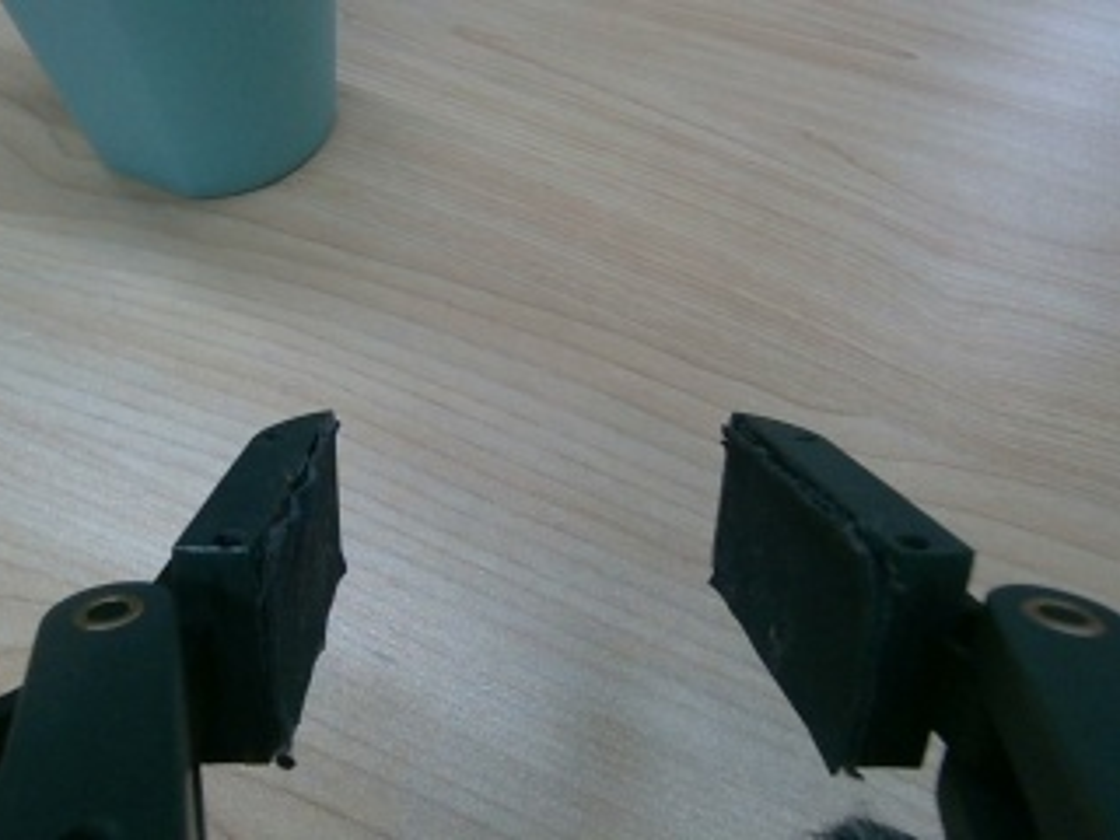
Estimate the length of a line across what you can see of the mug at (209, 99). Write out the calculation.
Physical span ≈ 6.8 cm
Edges: (61, 99), (334, 99)
Span in the image = 334 - 61 = 273 px
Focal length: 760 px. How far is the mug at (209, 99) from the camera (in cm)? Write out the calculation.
Depth = focal length × physical span / span in the image = 760 × 6.8 / 273 = 18.9 cm
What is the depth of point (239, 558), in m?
0.07
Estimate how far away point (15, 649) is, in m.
0.14
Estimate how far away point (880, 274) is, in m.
0.20
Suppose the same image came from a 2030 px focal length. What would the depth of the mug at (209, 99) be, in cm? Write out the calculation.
Depth = focal length × physical span / span in the image = 2030 × 6.8 / 273 = 50.6 cm
